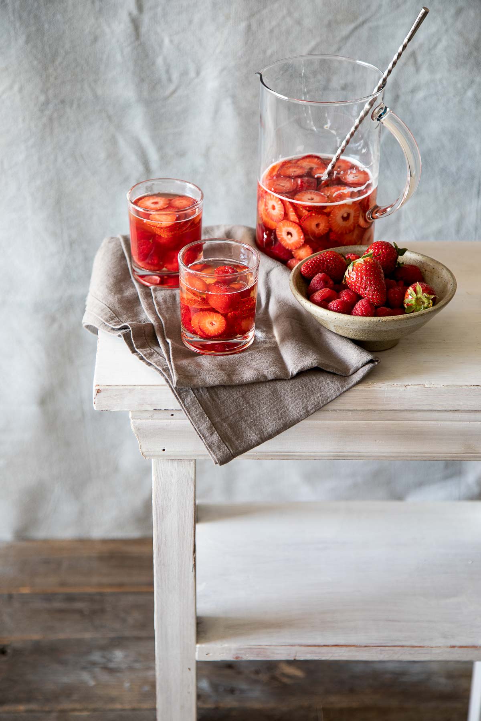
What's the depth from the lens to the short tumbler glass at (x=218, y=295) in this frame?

The camera is 104.2 cm from the short tumbler glass at (x=218, y=295).

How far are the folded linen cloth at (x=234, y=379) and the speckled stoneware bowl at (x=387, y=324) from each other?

My estimate is 14.8 cm.

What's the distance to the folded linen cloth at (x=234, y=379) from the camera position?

103.3 cm from the camera.

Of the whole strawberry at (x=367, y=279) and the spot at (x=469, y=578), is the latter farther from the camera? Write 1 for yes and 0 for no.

1

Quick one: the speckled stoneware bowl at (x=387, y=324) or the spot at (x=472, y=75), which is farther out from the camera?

The spot at (x=472, y=75) is deeper.

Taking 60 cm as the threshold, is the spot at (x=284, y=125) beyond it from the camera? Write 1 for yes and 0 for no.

1

